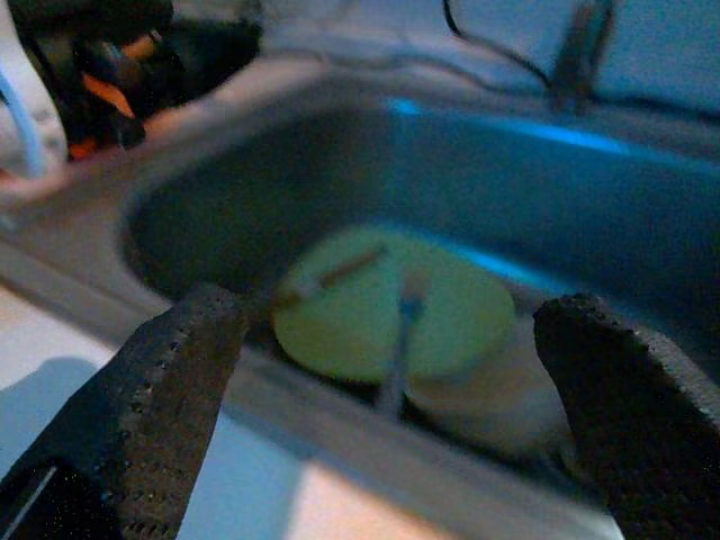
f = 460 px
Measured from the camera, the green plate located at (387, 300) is 18 inches away.
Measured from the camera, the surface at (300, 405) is 7 inches away.
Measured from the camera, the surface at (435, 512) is 5 inches away.
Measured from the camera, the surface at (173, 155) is 14 inches away.
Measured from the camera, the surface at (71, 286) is 9 inches away.
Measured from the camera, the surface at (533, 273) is 18 inches away.
